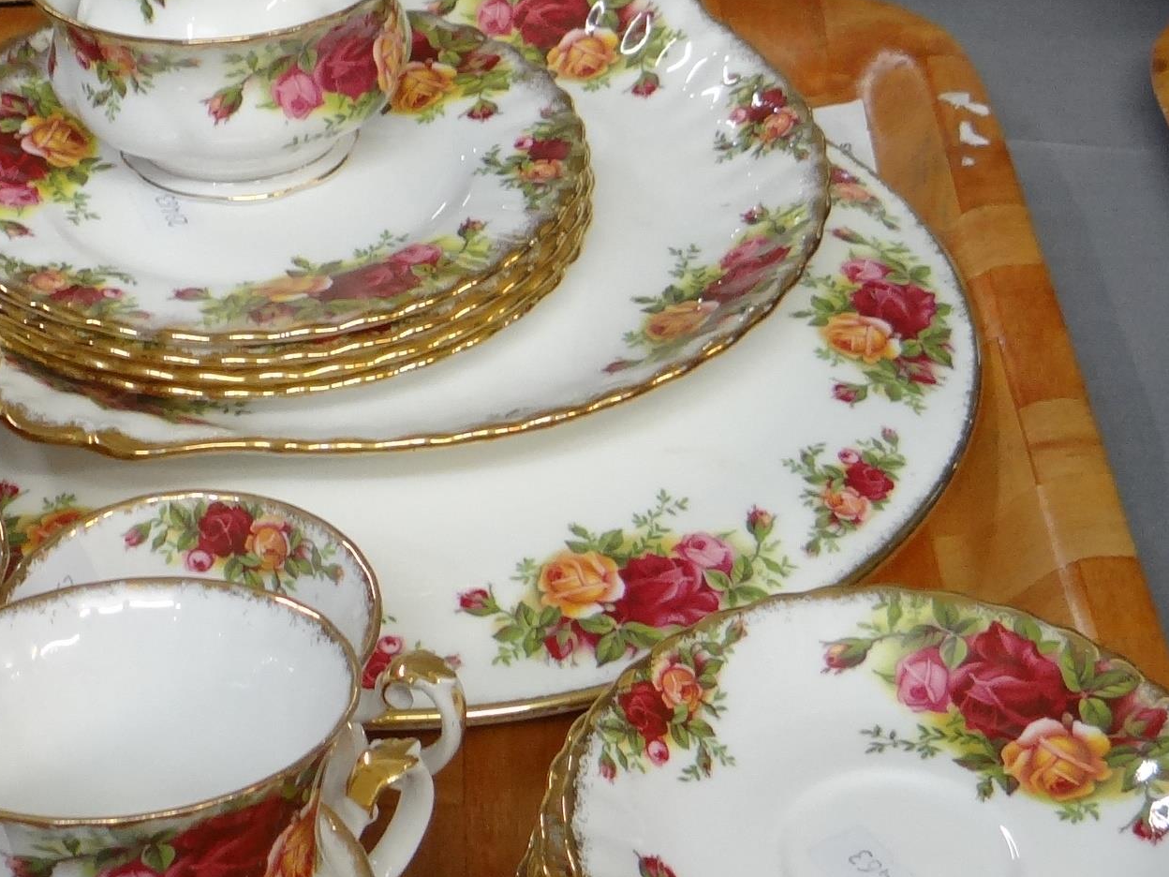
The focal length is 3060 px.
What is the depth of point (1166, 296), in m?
0.850
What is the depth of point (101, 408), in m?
0.720
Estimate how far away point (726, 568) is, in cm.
70.2
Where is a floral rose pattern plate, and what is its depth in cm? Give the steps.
Position in the image: (600, 492)
Endpoints: (15, 544), (963, 433)
Size in pixels = sqrt((963 - 15)^2 + (544 - 433)^2) = 954 px
Real size ≈ 22.6 cm
Distance from the camera = focal length * real size / size in pixels = 3060 * 22.6 / 954 = 72.5 cm
